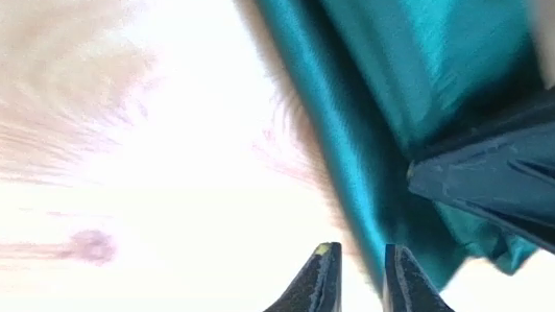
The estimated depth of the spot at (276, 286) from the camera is 248 mm.
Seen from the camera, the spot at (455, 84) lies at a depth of 227 mm.
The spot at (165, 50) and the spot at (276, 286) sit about 96 mm from each other.
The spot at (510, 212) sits 220 mm from the camera.
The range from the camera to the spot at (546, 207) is 214 mm.
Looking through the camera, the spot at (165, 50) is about 202 mm away.
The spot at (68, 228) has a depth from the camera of 210 mm.
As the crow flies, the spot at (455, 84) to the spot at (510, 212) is 48 mm.
